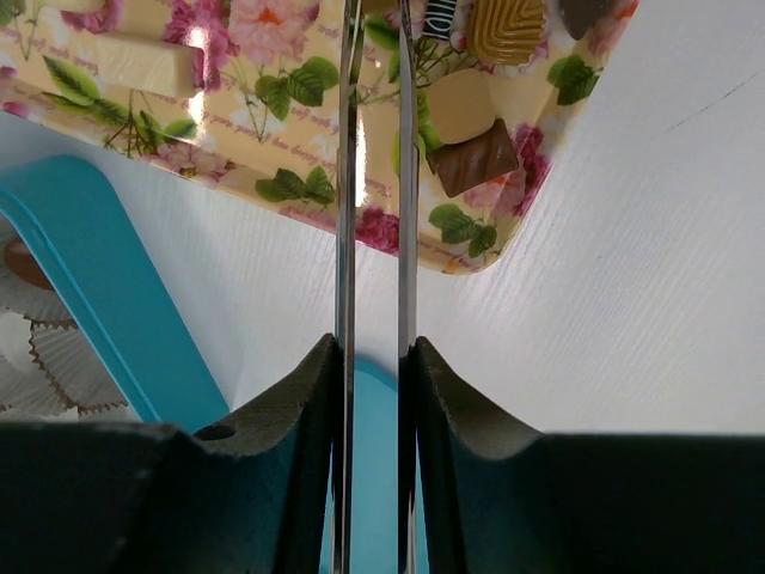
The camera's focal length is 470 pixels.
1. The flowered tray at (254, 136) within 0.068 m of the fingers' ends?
No
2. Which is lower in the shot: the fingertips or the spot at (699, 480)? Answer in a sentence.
In the shot, the spot at (699, 480) appears lower than the fingertips.
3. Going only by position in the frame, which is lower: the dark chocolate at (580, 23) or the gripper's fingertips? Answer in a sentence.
The gripper's fingertips are lower in the frame.
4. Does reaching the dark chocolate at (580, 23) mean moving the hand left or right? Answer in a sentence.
With respect to the fingers, the dark chocolate at (580, 23) is located on the right.
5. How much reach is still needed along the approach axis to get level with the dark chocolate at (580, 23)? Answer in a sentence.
For the fingertips to be even with the dark chocolate at (580, 23), the arm must advance 10.9 cm.
